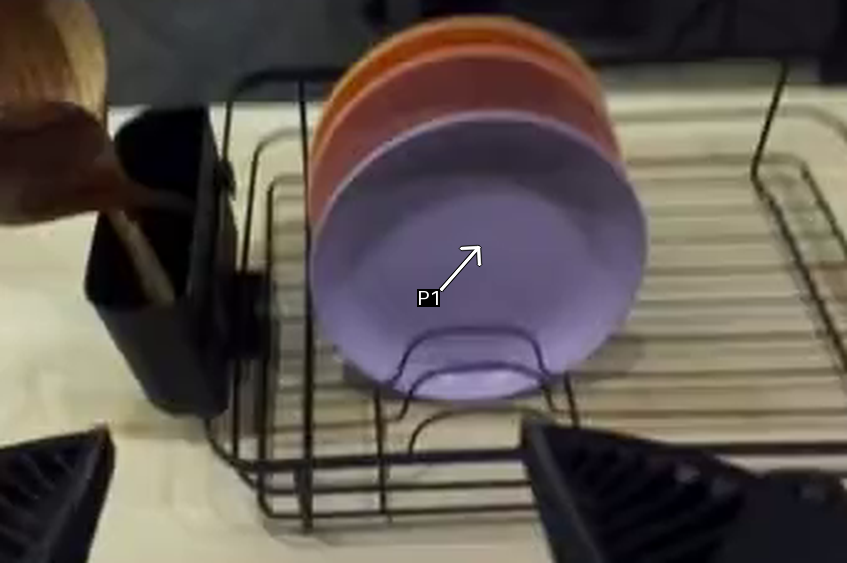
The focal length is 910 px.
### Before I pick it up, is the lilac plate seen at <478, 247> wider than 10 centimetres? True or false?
true

